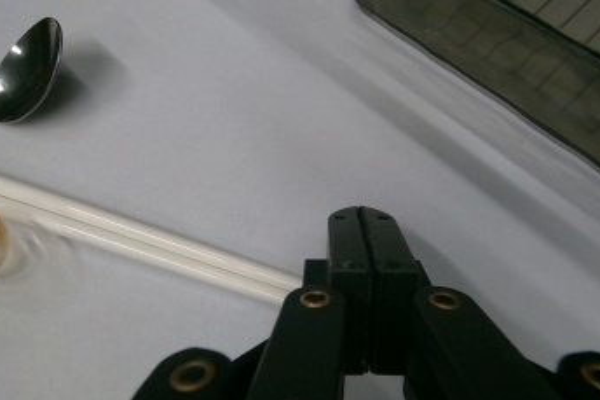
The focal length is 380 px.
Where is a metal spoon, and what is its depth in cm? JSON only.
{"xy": [18, 86], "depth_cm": 13.3}
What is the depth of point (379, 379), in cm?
8.9
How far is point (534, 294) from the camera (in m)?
0.103
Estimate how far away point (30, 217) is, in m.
0.124
